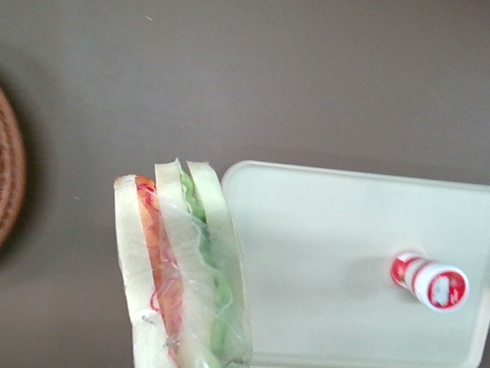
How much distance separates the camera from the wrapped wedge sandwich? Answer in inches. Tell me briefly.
Around 5.0 inches.
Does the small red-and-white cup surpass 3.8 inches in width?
no
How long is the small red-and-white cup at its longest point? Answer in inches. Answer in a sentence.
That's around 3.6 inches.
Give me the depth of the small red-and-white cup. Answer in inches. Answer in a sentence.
I'd say 16.5 inches.
